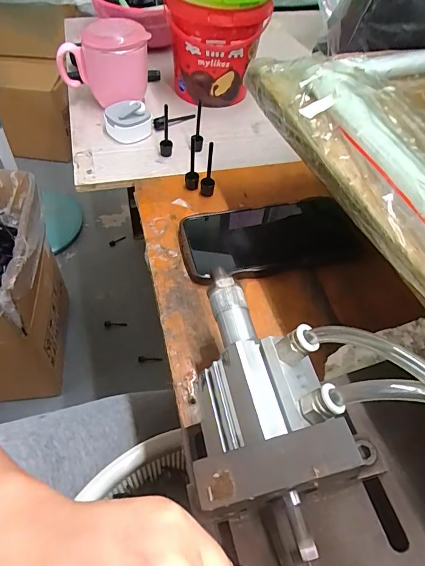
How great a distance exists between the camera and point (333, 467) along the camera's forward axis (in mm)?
169

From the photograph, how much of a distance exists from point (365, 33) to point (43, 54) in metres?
1.34

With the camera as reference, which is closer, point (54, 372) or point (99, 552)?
point (99, 552)

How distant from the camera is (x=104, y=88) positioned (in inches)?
19.77

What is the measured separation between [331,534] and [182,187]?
328 millimetres

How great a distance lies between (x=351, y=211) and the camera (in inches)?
9.26

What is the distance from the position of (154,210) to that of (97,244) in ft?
3.15

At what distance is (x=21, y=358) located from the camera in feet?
2.64

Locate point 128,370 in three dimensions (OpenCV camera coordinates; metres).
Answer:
(-0.225, 0.232, 1.059)

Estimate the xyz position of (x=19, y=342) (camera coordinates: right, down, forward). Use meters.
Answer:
(-0.386, 0.117, 0.776)

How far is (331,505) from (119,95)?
20.34 inches

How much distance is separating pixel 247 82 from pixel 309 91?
0.250 ft

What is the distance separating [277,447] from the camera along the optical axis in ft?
0.58

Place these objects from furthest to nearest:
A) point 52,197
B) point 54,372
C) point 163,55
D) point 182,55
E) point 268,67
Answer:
point 52,197, point 54,372, point 163,55, point 182,55, point 268,67

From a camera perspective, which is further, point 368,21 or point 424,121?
point 368,21

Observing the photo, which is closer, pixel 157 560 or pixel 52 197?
pixel 157 560

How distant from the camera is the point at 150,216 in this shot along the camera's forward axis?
39.4 cm

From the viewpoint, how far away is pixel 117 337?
3.598ft

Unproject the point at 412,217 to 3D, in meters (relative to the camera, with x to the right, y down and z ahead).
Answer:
(0.106, -0.035, 0.209)

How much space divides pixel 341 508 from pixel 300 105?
0.846ft

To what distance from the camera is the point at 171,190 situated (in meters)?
0.42

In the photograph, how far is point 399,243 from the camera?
20.7 cm

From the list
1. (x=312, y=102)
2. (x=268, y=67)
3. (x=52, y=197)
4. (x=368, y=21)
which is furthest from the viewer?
(x=52, y=197)
